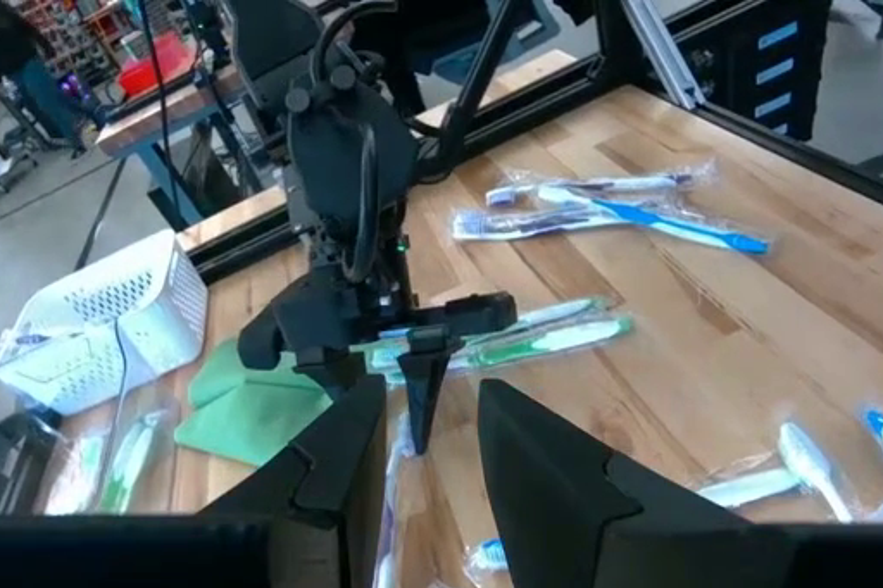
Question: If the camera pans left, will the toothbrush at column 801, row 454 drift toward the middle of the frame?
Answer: no

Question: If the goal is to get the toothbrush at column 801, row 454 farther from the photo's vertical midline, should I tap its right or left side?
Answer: left

